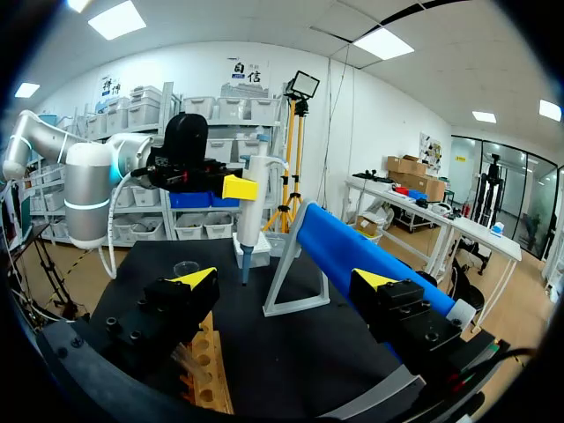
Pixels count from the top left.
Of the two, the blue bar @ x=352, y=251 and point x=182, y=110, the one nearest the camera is the blue bar @ x=352, y=251.
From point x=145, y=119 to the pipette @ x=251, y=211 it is 6.3 feet.
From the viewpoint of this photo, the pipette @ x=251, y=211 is 0.8 feet away.
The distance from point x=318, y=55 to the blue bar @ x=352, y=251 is 9.7 feet.
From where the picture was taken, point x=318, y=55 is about 6.7 feet away.
